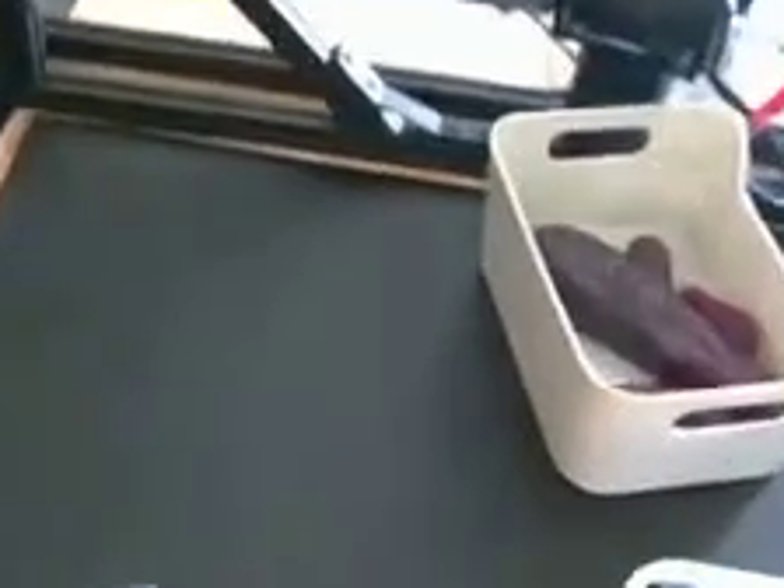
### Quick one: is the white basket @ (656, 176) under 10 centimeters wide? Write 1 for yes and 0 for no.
0

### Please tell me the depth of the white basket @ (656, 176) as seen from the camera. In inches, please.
The depth is 25.2 inches.

